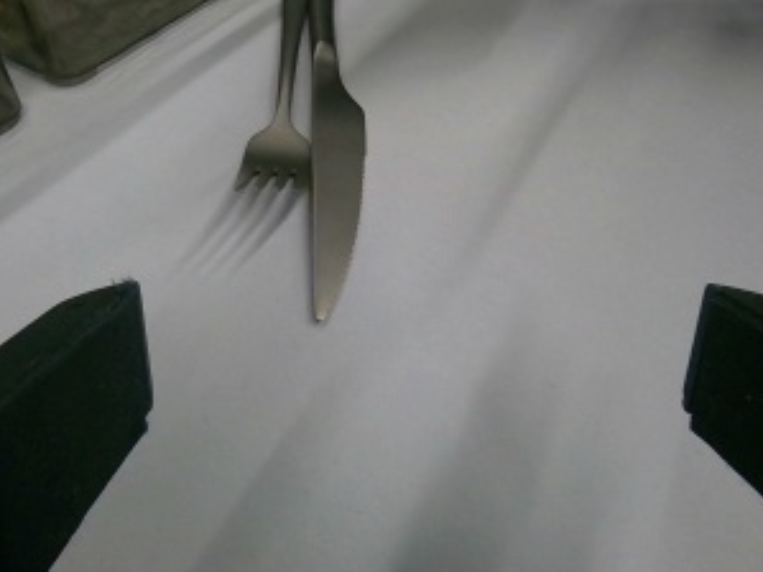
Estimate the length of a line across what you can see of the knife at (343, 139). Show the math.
Physical size ≈ 1.8 cm
Endpoints: (311, 140), (362, 139)
Apparent size = √((362 − 311)² + (140 − 139)²) = 51 px
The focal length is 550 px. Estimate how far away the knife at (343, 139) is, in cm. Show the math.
Distance = focal length × physical size ÷ apparent size = 550 × 1.8 ÷ 51 = 19.4 cm
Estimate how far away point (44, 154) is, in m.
0.18
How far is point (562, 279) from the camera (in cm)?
17.3
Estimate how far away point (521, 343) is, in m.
0.16
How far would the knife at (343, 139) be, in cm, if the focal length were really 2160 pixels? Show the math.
Distance = focal length × physical size ÷ apparent size = 2160 × 1.8 ÷ 51 = 76.2 cm
